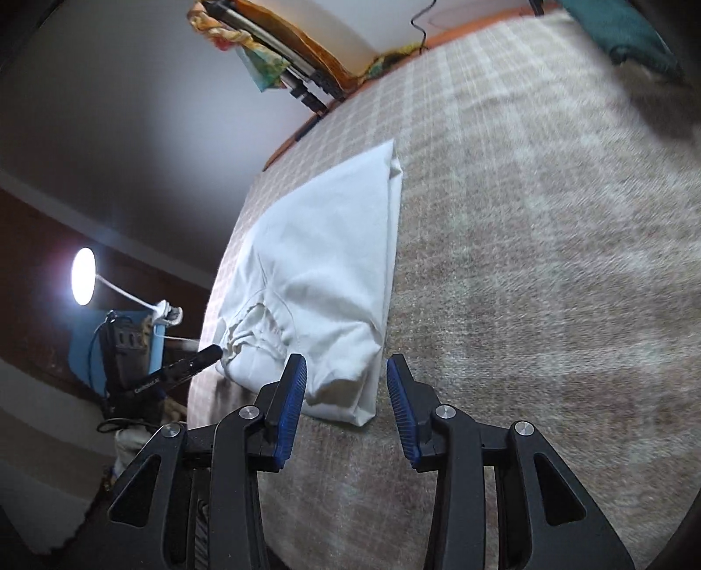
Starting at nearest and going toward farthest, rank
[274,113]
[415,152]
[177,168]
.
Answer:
[415,152]
[274,113]
[177,168]

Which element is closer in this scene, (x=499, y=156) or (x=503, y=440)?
(x=503, y=440)

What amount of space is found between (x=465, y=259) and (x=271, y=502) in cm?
21.3

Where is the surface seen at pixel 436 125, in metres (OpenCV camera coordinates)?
(0.073, -0.130, 0.172)

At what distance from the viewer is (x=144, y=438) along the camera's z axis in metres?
0.214

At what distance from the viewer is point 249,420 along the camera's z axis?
73 mm

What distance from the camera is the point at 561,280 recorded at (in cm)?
8.2

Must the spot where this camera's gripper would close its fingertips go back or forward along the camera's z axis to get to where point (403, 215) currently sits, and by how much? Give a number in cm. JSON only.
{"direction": "forward", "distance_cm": 3.3}

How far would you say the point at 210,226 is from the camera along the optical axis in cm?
99.4

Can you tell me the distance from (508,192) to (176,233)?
4.494 ft

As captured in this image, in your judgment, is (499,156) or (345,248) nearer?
(499,156)

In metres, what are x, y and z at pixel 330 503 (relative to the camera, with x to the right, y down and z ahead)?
(-0.008, 0.123, 0.118)

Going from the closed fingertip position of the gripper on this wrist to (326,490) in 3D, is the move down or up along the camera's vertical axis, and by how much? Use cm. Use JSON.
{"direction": "down", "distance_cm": 7.9}

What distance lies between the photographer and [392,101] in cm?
24.0

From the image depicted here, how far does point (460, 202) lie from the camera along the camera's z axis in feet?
0.439

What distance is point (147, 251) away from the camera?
129.6 cm

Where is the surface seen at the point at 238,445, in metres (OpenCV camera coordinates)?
(-0.030, 0.043, 0.062)

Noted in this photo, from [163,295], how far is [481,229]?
5.459 feet

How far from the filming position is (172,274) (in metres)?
1.403

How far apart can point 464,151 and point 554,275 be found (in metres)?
0.102

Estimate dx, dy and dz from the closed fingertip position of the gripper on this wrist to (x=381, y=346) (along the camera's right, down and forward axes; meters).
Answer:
(0.019, -0.007, 0.011)

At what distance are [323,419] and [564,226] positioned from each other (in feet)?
0.541

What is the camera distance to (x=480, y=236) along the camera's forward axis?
0.118 meters

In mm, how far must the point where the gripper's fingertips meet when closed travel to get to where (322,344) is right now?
32

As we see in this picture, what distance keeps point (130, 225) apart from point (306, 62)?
4.327ft

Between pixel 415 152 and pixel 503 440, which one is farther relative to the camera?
pixel 415 152

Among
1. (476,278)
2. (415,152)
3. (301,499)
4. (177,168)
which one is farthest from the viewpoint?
(177,168)
